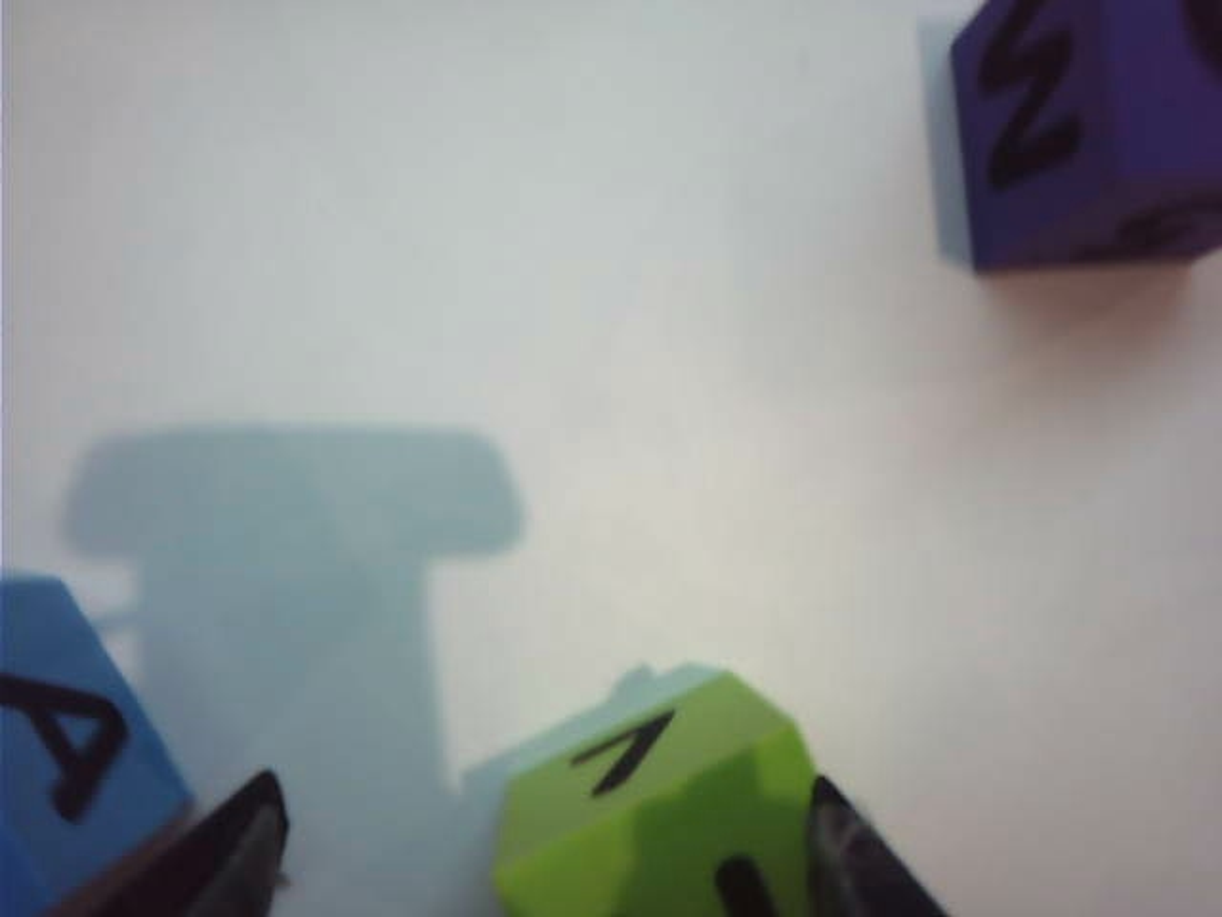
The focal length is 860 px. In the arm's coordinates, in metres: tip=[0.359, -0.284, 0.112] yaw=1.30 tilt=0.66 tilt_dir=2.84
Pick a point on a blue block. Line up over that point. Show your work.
Blue block: pixel (90, 784)
Going straight down, the gripper lands at: (566, 710)
Gap right in the image ≈ -0.076 m
Gap up in the image ≈ -0.010 m
Image right, in the arm's axes = (cos(yaw), sin(yaw)) = (cos(1.30), sin(1.30)) = (0.267, 0.964)
Image up, in the arm's axes = (-sin(yaw), cos(yaw)) = (-0.964, 0.267)
Move = gap right · image right + gap up · image up = -0.076 · (0.267, 0.964) + (-0.010) · (-0.964, 0.267) = (-0.011, -0.076) m
Target = tip + move = (0.359, -0.284) + (-0.011, -0.076) = (0.348, -0.360) m
Distance to move = √((-0.011)² + (-0.076)²) = 0.077 m
Already lined up (within 0.02 m)? 0.077 ≥ 0.02, so no
